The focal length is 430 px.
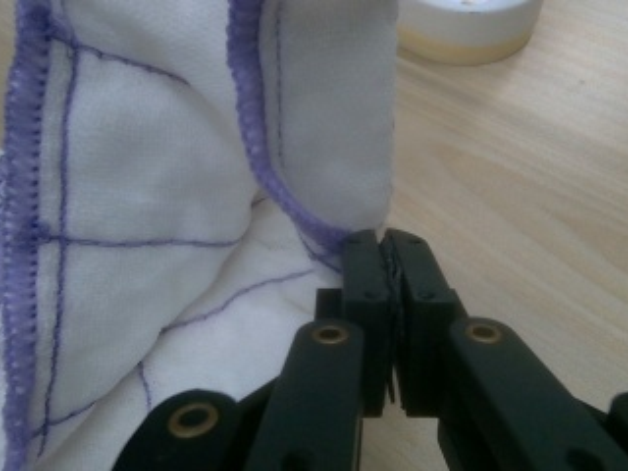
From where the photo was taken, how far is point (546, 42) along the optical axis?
18.5 centimetres

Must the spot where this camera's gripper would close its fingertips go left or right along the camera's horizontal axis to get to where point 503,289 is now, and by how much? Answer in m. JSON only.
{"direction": "right", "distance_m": 0.044}

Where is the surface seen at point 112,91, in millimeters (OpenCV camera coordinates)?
(-38, -27, 82)

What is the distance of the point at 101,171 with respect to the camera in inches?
3.36

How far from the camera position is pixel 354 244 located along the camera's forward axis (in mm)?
96

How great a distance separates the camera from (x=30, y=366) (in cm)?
8.6

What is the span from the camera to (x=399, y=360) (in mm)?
80

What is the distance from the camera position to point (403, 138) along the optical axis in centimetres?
16.8

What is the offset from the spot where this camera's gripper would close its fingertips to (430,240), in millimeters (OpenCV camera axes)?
(24, -5, 33)

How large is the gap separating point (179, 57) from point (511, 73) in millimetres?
150

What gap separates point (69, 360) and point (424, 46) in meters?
0.174

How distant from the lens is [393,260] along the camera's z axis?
9.3 cm

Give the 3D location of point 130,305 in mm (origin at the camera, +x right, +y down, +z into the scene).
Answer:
(-41, 16, 98)

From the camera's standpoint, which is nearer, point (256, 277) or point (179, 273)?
point (179, 273)

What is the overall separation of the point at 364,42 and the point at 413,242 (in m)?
0.044

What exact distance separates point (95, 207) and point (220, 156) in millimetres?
28

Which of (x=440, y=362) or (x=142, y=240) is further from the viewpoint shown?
(x=142, y=240)

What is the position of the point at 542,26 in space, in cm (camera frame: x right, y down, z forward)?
(10.6, -9.7, 19.1)

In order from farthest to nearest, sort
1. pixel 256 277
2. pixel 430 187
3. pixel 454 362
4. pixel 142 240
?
pixel 430 187 > pixel 256 277 > pixel 142 240 > pixel 454 362

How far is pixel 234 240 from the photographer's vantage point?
4.97 inches

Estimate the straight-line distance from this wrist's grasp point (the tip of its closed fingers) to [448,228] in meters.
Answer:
0.047

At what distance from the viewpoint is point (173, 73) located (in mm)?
86

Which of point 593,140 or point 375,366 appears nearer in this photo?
point 375,366

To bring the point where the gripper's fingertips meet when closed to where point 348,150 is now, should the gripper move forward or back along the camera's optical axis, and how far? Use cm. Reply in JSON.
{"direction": "back", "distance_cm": 1.9}

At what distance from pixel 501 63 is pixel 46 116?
0.175 meters

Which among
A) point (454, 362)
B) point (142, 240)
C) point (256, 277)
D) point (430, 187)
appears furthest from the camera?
point (430, 187)
